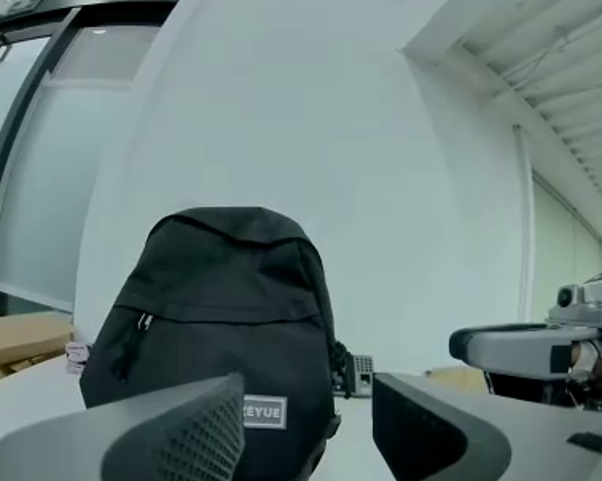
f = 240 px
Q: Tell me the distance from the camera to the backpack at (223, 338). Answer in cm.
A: 22.6 cm
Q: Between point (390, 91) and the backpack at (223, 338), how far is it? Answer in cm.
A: 134.7 cm
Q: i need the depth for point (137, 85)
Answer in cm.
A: 77.0 cm
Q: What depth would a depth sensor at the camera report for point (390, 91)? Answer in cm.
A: 110.5 cm
